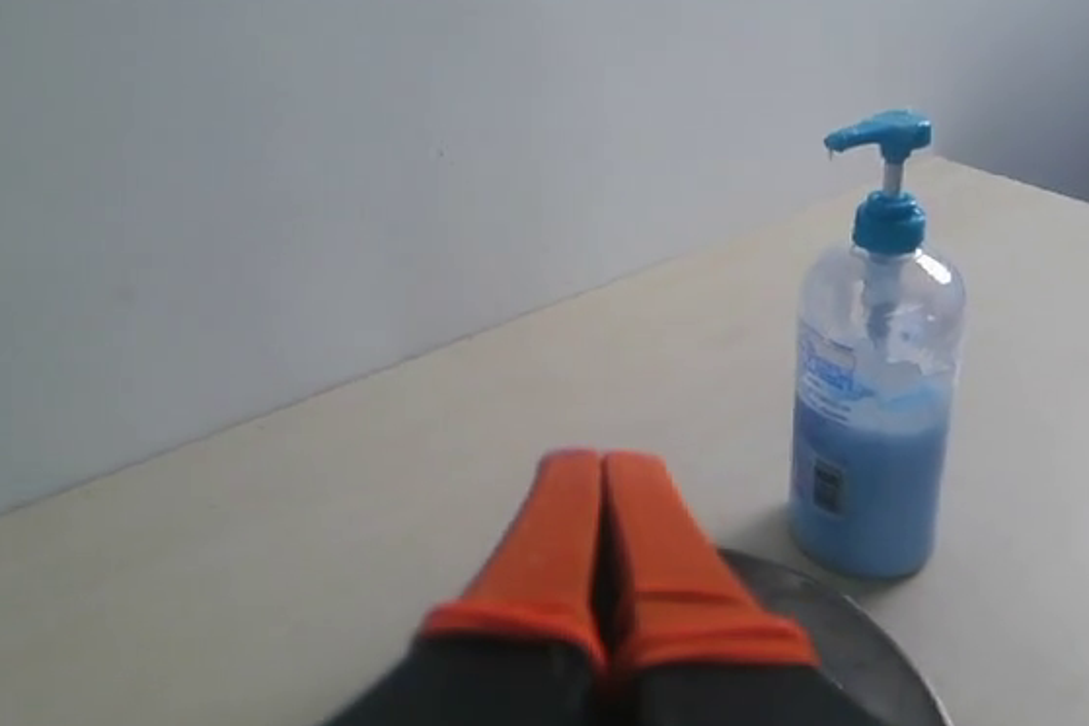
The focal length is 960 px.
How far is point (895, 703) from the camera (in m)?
0.467
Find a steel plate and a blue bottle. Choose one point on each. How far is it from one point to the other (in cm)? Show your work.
Steel plate: pixel (881, 676), depth ≈ 48.2 cm
Blue bottle: pixel (871, 413), depth ≈ 49.7 cm
Offset across the image ≈ 12.8 cm
Depth offset = 49.7 - 48.2 = 1.5 cm
Total distance = sqrt(offset across the image^2 + depth offset^2) = sqrt(12.8^2 + 1.5^2) = 12.9 cm
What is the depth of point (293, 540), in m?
0.595
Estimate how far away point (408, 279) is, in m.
0.743
